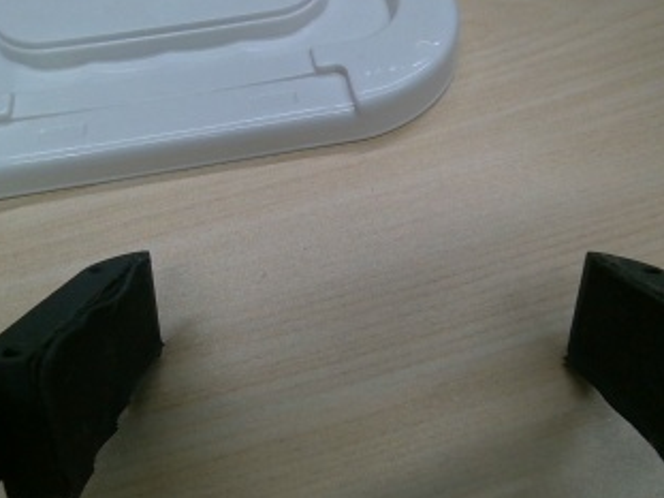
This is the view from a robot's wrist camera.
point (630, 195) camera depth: 12.1 cm
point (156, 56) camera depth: 13.2 cm
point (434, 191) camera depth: 12.1 cm
